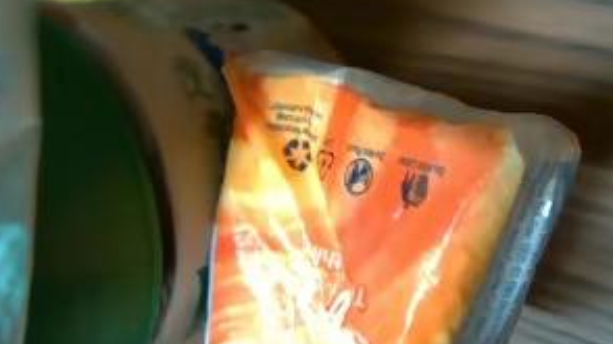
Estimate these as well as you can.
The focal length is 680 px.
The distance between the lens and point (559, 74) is 12.0 cm.
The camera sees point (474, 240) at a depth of 8.5 cm.
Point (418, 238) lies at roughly 8.8 cm from the camera.
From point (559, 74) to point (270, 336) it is 7.0 cm.
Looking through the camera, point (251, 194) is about 10.9 cm away.
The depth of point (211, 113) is 11.6 cm.
